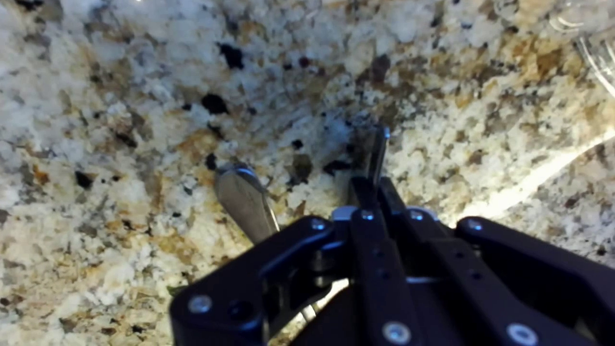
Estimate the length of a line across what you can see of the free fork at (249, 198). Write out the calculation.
Actual size: about 2.2 cm
Endpoints: (228, 213), (265, 189)
Size in pixels = sqrt((265 - 228)^2 + (213 - 189)^2) = 44 px
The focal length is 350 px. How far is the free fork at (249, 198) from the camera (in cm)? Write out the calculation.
Distance from the camera = focal length * actual size / size in pixels = 350 * 2.2 / 44 = 17.5 cm
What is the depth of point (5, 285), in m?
0.18
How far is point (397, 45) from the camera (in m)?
0.15
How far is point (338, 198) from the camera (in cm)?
17.2
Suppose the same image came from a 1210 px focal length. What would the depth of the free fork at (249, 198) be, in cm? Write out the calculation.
Distance from the camera = focal length * actual size / size in pixels = 1210 * 2.2 / 44 = 60.5 cm
